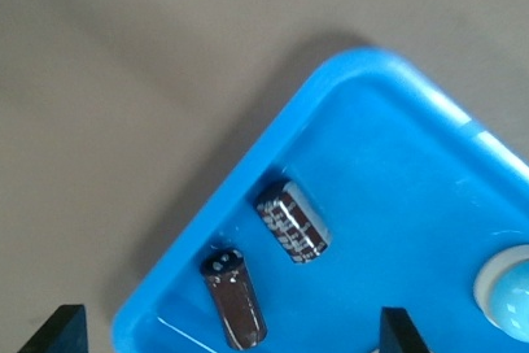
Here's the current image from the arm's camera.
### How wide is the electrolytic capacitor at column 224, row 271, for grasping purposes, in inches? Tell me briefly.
Edge to edge, the electrolytic capacitor at column 224, row 271 spans 1.0 inches.

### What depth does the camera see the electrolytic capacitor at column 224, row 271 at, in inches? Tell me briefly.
The distance between the lens and the electrolytic capacitor at column 224, row 271 is 12.6 inches.

